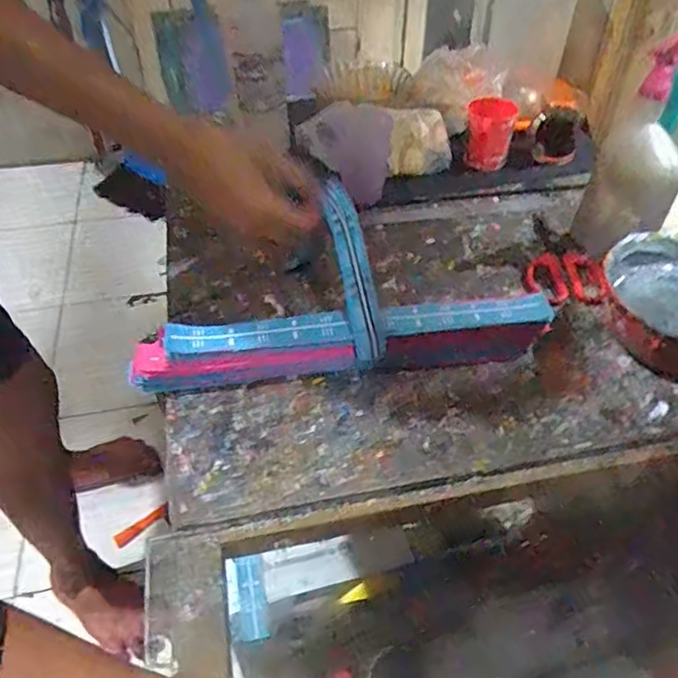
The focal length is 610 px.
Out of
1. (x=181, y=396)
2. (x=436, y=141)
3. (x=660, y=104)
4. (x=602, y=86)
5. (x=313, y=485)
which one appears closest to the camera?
(x=313, y=485)

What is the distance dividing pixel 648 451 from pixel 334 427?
30.1 centimetres

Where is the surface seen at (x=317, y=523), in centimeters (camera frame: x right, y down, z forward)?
(-1.9, 16.1, 53.2)

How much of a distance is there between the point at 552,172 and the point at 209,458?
67.0 cm

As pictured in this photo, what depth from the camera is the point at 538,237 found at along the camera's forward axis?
788 millimetres

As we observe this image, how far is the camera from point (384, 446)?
572 millimetres

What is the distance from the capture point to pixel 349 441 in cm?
57.7

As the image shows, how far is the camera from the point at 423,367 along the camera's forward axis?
0.632m

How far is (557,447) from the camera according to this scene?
57.3 centimetres

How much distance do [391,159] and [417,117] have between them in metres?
0.072

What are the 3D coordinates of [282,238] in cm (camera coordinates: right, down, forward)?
(-6.7, -11.9, 72.3)

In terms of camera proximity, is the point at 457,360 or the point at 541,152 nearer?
the point at 457,360

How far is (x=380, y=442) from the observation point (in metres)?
0.575

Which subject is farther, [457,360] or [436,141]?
[436,141]

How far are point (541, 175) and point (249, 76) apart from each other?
1.473ft

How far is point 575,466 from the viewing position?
564 mm

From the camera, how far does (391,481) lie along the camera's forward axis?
54.8cm

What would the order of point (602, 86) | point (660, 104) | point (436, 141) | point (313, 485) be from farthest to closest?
point (602, 86), point (436, 141), point (660, 104), point (313, 485)

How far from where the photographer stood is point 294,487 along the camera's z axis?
54.2 centimetres

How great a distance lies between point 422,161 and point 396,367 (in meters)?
0.387

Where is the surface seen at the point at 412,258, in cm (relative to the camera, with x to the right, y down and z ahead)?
(9.4, -10.2, 77.5)

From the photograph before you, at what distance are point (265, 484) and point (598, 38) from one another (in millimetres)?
877
